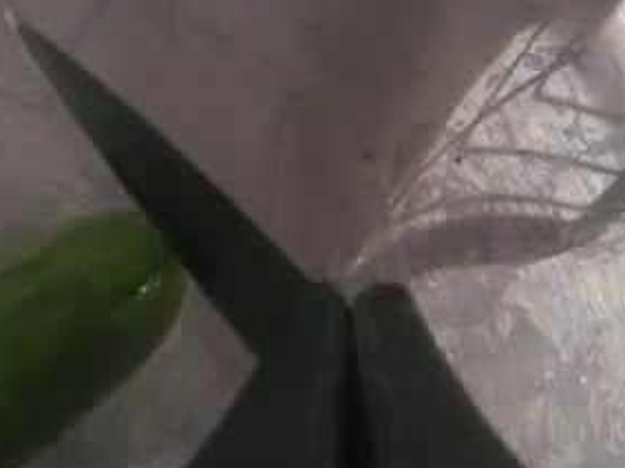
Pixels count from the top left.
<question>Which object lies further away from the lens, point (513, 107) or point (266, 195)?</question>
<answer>point (513, 107)</answer>
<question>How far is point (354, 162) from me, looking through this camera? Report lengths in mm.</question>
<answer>202</answer>
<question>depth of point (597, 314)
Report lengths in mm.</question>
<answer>226</answer>
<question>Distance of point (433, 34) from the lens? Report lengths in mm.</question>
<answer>215</answer>
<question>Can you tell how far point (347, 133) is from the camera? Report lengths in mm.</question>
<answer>202</answer>
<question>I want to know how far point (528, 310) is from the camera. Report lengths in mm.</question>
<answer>217</answer>
